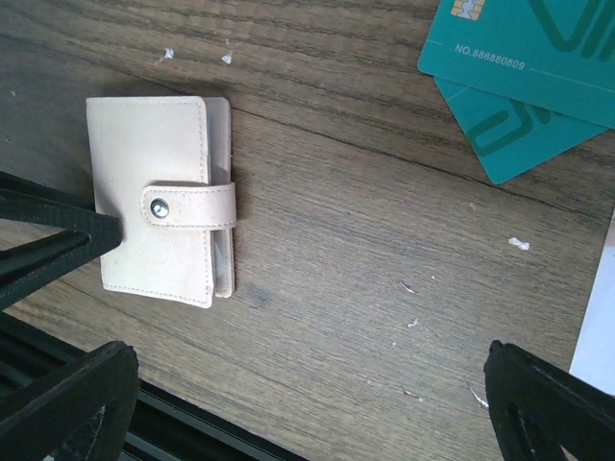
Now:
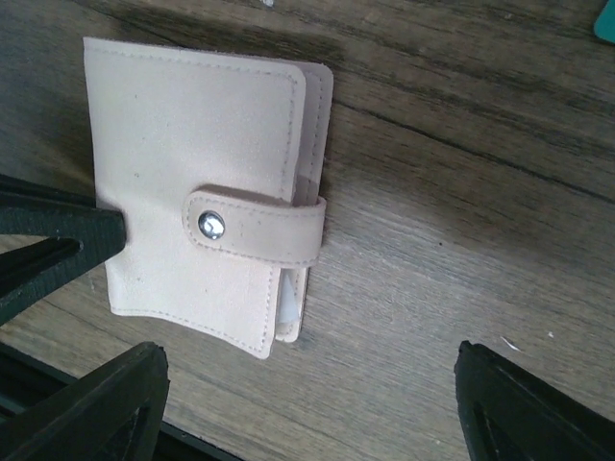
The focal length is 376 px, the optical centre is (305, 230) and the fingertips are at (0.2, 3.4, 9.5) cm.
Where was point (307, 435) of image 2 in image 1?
[269, 387]
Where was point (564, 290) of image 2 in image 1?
[435, 241]
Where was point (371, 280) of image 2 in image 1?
[305, 246]
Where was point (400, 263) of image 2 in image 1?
[323, 231]
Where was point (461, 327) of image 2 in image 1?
[371, 277]
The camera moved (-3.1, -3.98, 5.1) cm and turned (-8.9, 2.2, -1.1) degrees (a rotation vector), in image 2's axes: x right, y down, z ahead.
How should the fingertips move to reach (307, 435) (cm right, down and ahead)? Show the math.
Match in image 1: (269, 387)
Lens distortion: small
With the camera's turn undone = (269, 387) rotated by (8.9, -2.2, 1.1) degrees = (254, 322)
Parallax in y = 322 - 435 = -113 px
Pixels from centre = 322 - 230 = 92 px
Depth = (focal length * move down - pixels from centre * move ahead) / parallax = (376 * (-3.98) - 92 * 5.1) / (-113) = (-1496.48 - 469.2) / (-113) = -1965.68 / (-113) = 17.4 cm
Right of the camera = (x - centre x) * depth / focal length = (307 - 305) * 17.4 / 376 = 0.1 cm
Down from the camera = (y - centre y) * depth / focal length = (435 - 230) * 17.4 / 376 = 9.5 cm
From the fingertips = (right, down, depth) - fingertips = (0.1, 9.5, 17.4) - (0.2, 3.4, 9.5) = (-0.1, 6.1, 7.9) cm
Between the fingers? no
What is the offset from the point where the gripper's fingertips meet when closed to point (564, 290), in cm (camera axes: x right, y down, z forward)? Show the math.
Match in image 1: (435, 241)
Lens distortion: small
With the camera's turn undone = (435, 241) rotated by (8.9, -2.2, 1.1) degrees = (420, 185)
Parallax in x = 420 - 564 = -144 px
Pixels from centre = 420 - 305 = 115 px
Depth = (focal length * move right - pixels from centre * move ahead) / parallax = (376 * (-3.1) - 115 * 5.1) / (-144) = (-1165.6 - 586.5) / (-144) = -1752.1 / (-144) = 12.2 cm
Right of the camera = (x - centre x) * depth / focal length = (564 - 305) * 12.2 / 376 = 8.4 cm
Down from the camera = (y - centre y) * depth / focal length = (290 - 230) * 12.2 / 376 = 1.9 cm
From the fingertips = (right, down, depth) - fingertips = (8.4, 1.9, 12.2) - (0.2, 3.4, 9.5) = (8.2, -1.5, 2.7) cm
Between the fingers? no
